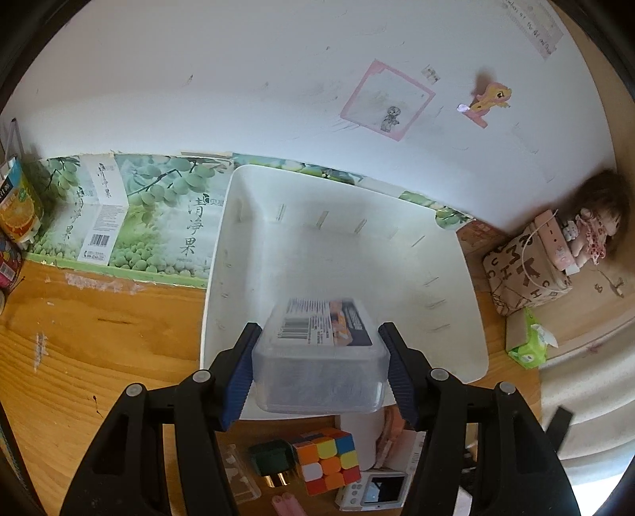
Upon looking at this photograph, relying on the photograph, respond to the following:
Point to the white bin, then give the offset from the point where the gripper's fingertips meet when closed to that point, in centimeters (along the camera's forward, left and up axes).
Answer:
(468, 318), offset (14.7, -20.3, -3.6)

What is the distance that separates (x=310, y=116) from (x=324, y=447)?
0.306 metres

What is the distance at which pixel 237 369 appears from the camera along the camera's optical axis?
80mm

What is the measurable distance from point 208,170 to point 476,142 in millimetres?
318

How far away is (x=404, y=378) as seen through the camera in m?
0.077

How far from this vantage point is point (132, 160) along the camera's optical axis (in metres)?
0.204

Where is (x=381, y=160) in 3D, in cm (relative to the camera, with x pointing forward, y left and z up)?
(25.4, -7.3, 11.9)

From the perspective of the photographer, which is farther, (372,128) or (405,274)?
(405,274)

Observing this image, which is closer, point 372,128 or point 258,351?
point 258,351

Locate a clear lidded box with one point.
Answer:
(320, 365)

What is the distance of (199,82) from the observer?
15.1 centimetres

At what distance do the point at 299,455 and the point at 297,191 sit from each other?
0.927ft

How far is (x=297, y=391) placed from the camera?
9.0 centimetres

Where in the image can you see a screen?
(375, 490)

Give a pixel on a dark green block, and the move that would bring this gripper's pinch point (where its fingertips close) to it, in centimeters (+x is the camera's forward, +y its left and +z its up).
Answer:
(274, 463), offset (3.4, 3.9, -14.4)

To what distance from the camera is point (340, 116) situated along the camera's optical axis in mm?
204

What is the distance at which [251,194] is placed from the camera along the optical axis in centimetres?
28.2

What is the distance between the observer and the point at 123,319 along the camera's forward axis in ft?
0.673

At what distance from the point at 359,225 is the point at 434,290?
154 millimetres

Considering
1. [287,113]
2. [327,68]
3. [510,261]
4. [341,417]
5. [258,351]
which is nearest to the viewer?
[258,351]

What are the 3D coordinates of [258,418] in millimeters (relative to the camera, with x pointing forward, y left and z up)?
(147, 43, -111)
